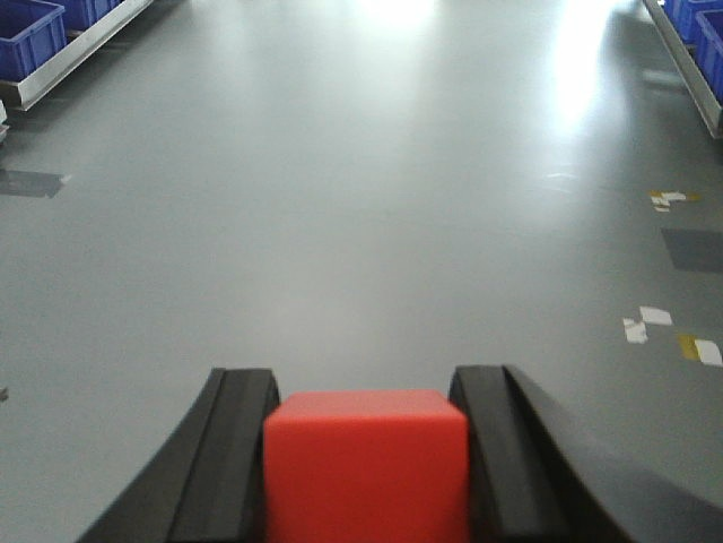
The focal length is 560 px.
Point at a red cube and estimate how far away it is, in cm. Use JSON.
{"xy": [367, 466], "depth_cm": 9.4}
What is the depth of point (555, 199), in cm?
174.5
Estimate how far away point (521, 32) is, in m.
2.71
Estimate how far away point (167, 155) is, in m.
2.00
